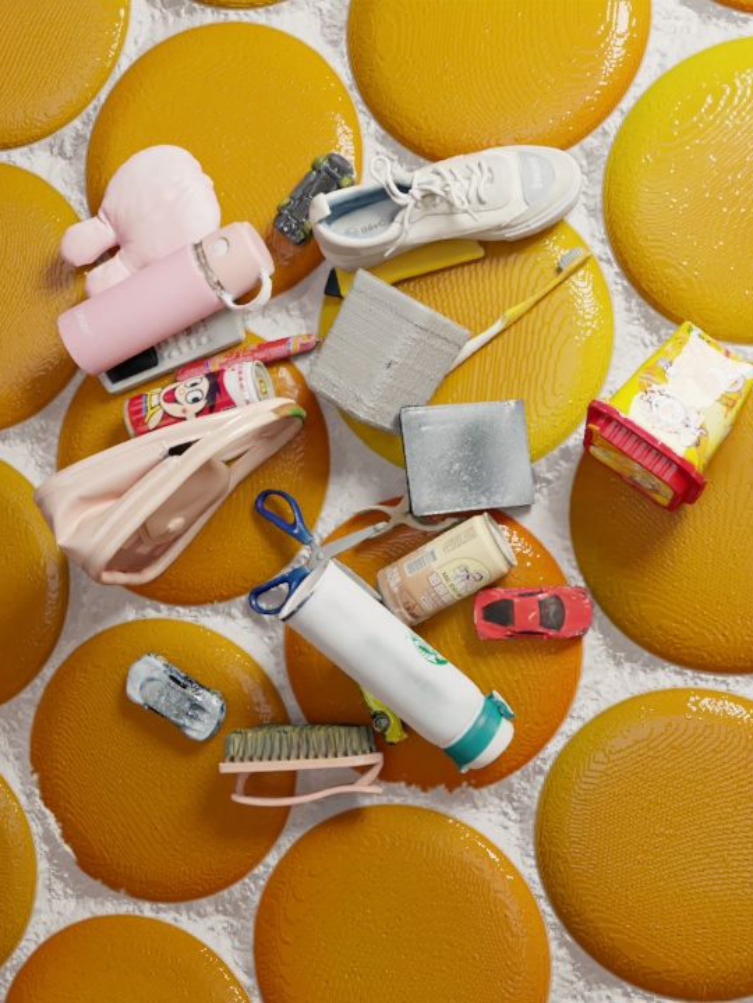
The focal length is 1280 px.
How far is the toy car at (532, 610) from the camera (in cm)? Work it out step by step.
Edge pixels: (473, 613), (593, 612)
Actual size ≈ 10.6 cm
Size in the image = √((593 − 473)² + (613 − 612)²) = 120 px
Depth = focal length × actual size / size in the image = 1280 × 10.6 / 120 = 113.1 cm
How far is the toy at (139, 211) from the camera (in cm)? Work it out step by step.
Edge pixels: (61, 255), (210, 177)
Actual size ≈ 15.8 cm
Size in the image = √((210 − 61)² + (255 − 177)²) = 168 px
Depth = focal length × actual size / size in the image = 1280 × 15.8 / 168 = 120.4 cm
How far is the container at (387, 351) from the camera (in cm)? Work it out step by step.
Edge pixels: (416, 299), (350, 415)
Actual size ≈ 11.7 cm
Size in the image = √((416 − 350)² + (415 − 299)²) = 133 px
Depth = focal length × actual size / size in the image = 1280 × 11.7 / 133 = 112.6 cm
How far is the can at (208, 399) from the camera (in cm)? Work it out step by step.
Edge pixels: (123, 419), (270, 377)
Actual size ≈ 14.2 cm
Size in the image = √((270 − 123)² + (419 − 377)²) = 153 px
Depth = focal length × actual size / size in the image = 1280 × 14.2 / 153 = 118.8 cm
